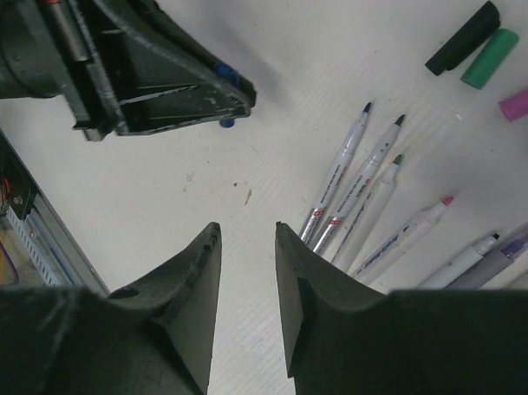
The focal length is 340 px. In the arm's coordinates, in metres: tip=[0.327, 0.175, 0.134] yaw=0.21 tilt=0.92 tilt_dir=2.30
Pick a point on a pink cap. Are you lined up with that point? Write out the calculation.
Pink cap: pixel (513, 106)
Going straight down, the gripper lands at: (335, 198)
Gap right in the picture ≈ 0.099 m
Gap up in the picture ≈ 0.059 m
Picture right, in the arm's axes = (cos(yaw), sin(yaw)) = (cos(0.21), sin(0.21)) = (0.978, 0.208)
Picture up, in the arm's axes = (-sin(yaw), cos(yaw)) = (-0.208, 0.978)
Move = gap right × picture right + gap up × picture up = 0.099 × (0.978, 0.208) + 0.059 × (-0.208, 0.978) = (0.085, 0.078) m
Target = tip + move = (0.327, 0.175) + (0.085, 0.078) = (0.412, 0.253) m
Length of the move = √(0.085² + 0.078²) = 0.115 m
Lined up (within 0.02 m)? 0.115 ≥ 0.02, so no
